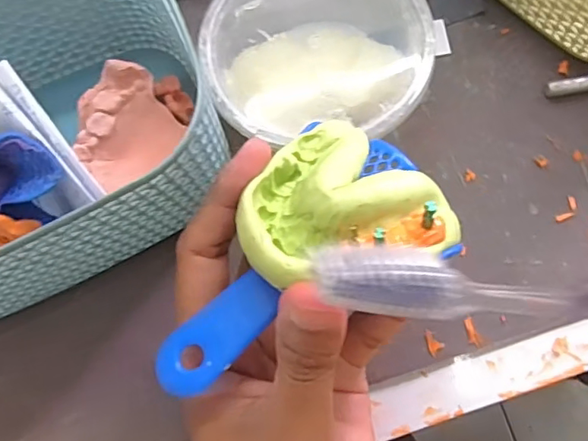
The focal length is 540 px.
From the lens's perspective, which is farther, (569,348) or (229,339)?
(569,348)

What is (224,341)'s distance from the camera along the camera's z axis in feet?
0.600

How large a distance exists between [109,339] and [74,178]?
0.258 ft

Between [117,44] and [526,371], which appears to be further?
[117,44]

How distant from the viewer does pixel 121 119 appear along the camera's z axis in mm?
257

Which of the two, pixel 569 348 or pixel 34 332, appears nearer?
pixel 569 348

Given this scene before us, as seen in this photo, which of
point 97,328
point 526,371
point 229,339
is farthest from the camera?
point 97,328

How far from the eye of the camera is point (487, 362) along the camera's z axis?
0.236 meters

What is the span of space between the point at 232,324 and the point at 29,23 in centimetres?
17.3

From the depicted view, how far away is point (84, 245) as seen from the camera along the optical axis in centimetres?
21.4

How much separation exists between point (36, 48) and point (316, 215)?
18.0cm

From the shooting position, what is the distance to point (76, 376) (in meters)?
0.256

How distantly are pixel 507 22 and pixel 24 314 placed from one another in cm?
27.8

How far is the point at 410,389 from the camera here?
23.9 cm

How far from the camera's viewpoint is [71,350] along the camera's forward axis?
0.260 meters

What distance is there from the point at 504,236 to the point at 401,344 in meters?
0.069

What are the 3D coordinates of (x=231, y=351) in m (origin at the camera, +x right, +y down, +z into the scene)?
(-0.020, 0.042, 0.182)

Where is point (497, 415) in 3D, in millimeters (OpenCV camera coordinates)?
(349, 330, 930)

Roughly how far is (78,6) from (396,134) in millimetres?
161

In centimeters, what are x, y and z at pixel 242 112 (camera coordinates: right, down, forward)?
(-2.2, -4.8, 23.6)

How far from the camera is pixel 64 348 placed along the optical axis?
0.854 feet

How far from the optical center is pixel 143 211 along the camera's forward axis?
0.211 meters

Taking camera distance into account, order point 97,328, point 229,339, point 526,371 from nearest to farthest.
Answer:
point 229,339, point 526,371, point 97,328
